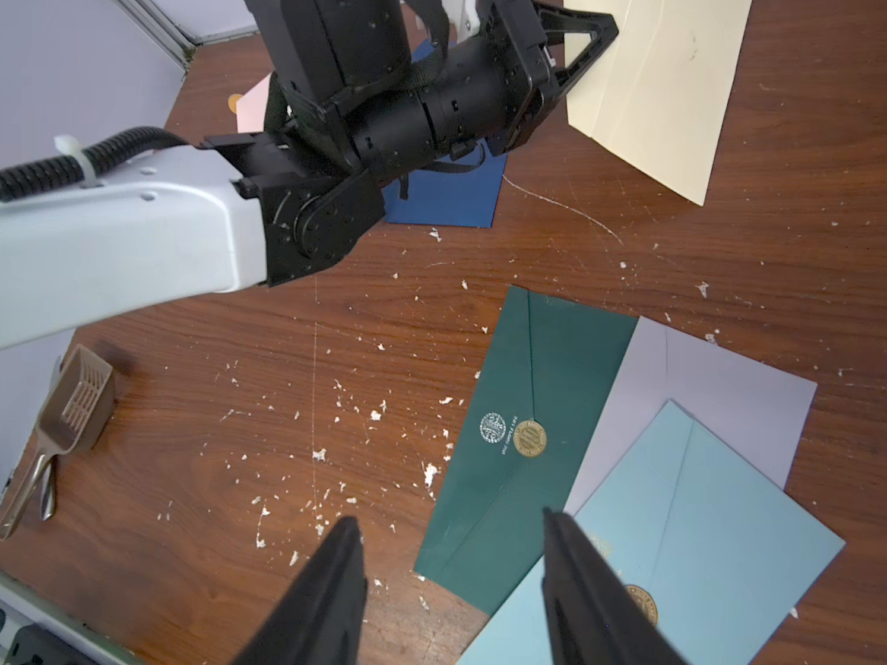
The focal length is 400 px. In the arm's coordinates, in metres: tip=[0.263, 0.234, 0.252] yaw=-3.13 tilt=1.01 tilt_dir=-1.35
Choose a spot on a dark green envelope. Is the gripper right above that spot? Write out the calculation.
Dark green envelope: at (521, 421)
Going straight down, the gripper lands at: (537, 547)
Error right in the image ≈ -0.003 m
Error up in the image ≈ 0.084 m
Image right, in the arm's axes = (cos(yaw), sin(yaw)) = (cos(-3.13), sin(-3.13)) = (-1.000, -0.012)
Image up, in the arm's axes = (-sin(yaw), cos(yaw)) = (0.012, -1.000)
Move = error right × image right + error up × image up = -0.003 × (-1.000, -0.012) + 0.084 × (0.012, -1.000) = (0.004, -0.084) m
New position = tip + move = (0.263, 0.234) + (0.004, -0.084) = (0.267, 0.150) m
Length of the move = √(0.004² + (-0.084)²) = 0.084 m
Lined up (within 0.02 m)? 0.084 ≥ 0.02, so no
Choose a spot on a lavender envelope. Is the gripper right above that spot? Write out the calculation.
Lavender envelope: at (714, 396)
Going straight down, the gripper lands at: (537, 547)
Error right in the image ≈ 0.136 m
Error up in the image ≈ 0.090 m
Image right, in the arm's axes = (cos(yaw), sin(yaw)) = (cos(-3.13), sin(-3.13)) = (-1.000, -0.012)
Image up, in the arm's axes = (-sin(yaw), cos(yaw)) = (0.012, -1.000)
Move = error right × image right + error up × image up = 0.136 × (-1.000, -0.012) + 0.090 × (0.012, -1.000) = (-0.135, -0.092) m
New position = tip + move = (0.263, 0.234) + (-0.135, -0.092) = (0.128, 0.142) m
Length of the move = √((-0.135)² + (-0.092)²) = 0.163 m
Lined up (within 0.02 m)? 0.163 ≥ 0.02, so no
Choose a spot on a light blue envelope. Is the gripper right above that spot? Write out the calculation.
Light blue envelope: at (683, 539)
Going straight down, the gripper lands at: (537, 547)
Error right in the image ≈ 0.094 m
Error up in the image ≈ 0.005 m
Image right, in the arm's axes = (cos(yaw), sin(yaw)) = (cos(-3.13), sin(-3.13)) = (-1.000, -0.012)
Image up, in the arm's axes = (-sin(yaw), cos(yaw)) = (0.012, -1.000)
Move = error right × image right + error up × image up = 0.094 × (-1.000, -0.012) + 0.005 × (0.012, -1.000) = (-0.094, -0.006) m
New position = tip + move = (0.263, 0.234) + (-0.094, -0.006) = (0.169, 0.228) m
Length of the move = √((-0.094)² + (-0.006)²) = 0.094 m
Lined up (within 0.02 m)? 0.094 ≥ 0.02, so no
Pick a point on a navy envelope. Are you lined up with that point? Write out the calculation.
Navy envelope: at (453, 194)
Going straight down, the gripper lands at: (537, 547)
Error right in the image ≈ -0.052 m
Error up in the image ≈ 0.317 m
Image right, in the arm's axes = (cos(yaw), sin(yaw)) = (cos(-3.13), sin(-3.13)) = (-1.000, -0.012)
Image up, in the arm's axes = (-sin(yaw), cos(yaw)) = (0.012, -1.000)
Move = error right × image right + error up × image up = -0.052 × (-1.000, -0.012) + 0.317 × (0.012, -1.000) = (0.056, -0.316) m
New position = tip + move = (0.263, 0.234) + (0.056, -0.316) = (0.319, -0.082) m
Length of the move = √(0.056² + (-0.316)²) = 0.321 m
Lined up (within 0.02 m)? 0.321 ≥ 0.02, so no
